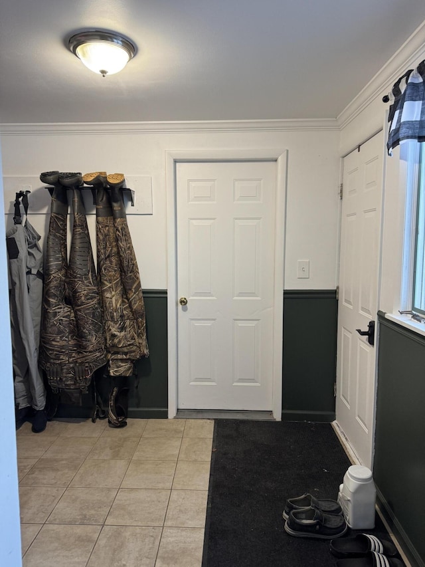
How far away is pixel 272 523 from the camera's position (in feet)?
6.35

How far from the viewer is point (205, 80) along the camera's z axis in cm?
209

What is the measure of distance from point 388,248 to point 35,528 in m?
2.22

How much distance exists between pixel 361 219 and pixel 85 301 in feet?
6.31

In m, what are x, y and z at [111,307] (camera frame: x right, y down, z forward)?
(-0.73, 0.17, 2.83)

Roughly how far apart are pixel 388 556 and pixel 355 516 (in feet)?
0.70

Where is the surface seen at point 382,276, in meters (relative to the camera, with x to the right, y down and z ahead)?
(0.89, -0.04, 2.05)

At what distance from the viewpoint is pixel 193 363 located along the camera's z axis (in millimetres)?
3098

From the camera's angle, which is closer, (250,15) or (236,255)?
(250,15)

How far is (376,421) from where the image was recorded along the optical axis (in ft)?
6.94

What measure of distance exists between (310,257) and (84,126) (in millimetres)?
1917

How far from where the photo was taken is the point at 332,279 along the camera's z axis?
291 cm

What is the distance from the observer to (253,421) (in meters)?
2.98

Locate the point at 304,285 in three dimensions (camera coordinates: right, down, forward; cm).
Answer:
(69, 1, 293)

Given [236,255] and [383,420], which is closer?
[383,420]

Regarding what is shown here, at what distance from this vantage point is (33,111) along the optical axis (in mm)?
2580

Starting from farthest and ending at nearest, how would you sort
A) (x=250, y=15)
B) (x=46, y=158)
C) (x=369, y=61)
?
(x=46, y=158), (x=369, y=61), (x=250, y=15)

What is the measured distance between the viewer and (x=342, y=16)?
1494 millimetres

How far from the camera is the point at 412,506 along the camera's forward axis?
1673 millimetres

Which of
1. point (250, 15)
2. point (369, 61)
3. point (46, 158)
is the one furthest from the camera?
point (46, 158)

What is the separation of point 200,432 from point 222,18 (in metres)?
2.48

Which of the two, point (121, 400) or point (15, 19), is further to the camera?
point (121, 400)

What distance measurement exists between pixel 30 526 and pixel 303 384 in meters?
1.96
